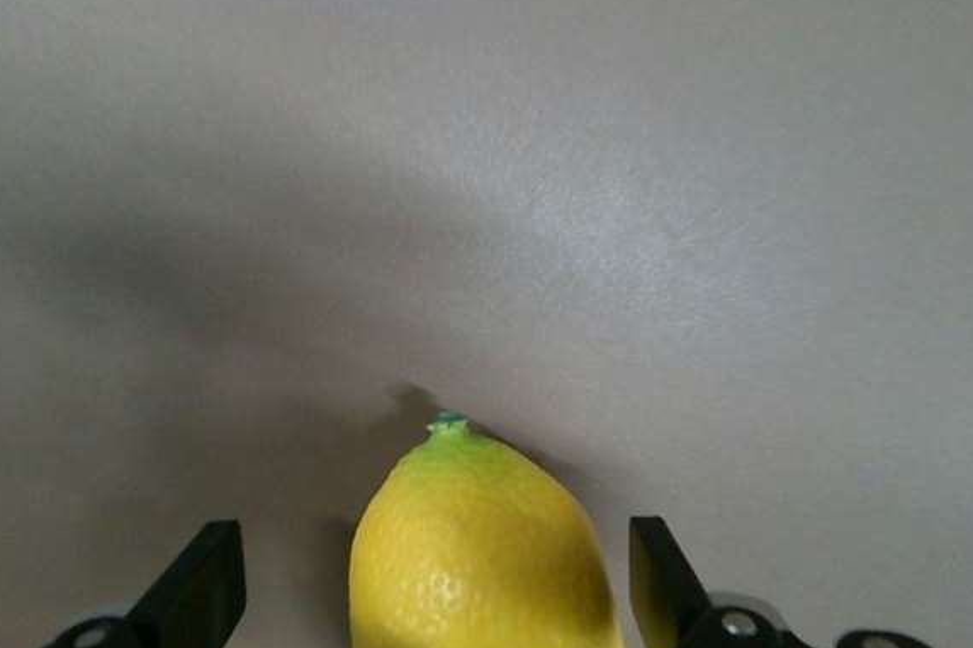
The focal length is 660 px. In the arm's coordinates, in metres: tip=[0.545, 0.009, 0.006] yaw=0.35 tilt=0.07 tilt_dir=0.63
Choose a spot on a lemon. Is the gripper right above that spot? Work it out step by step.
Lemon: at (479, 591)
Going straight down, the gripper lands at: (438, 528)
Error right in the image: about 0.007 m
Error up in the image: about 0.006 m, ignoring height (the point only appears below the landing spot because of the viewpoint)
Image right, in the arm's axes = (cos(yaw), sin(yaw)) = (cos(0.35), sin(0.35)) = (0.939, 0.343)
Image up, in the arm's axes = (-sin(yaw), cos(yaw)) = (-0.343, 0.939)
Move = error right * image right + error up * image up = 0.007 * (0.939, 0.343) + 0.006 * (-0.343, 0.939) = (0.005, 0.008) m
Goal = tip + move = (0.545, 0.009) + (0.005, 0.008) = (0.550, 0.017) m
Length of the move = sqrt(0.005^2 + 0.008^2) = 0.009 m
Lined up (within 0.02 m)? 0.009 < 0.02, so yes
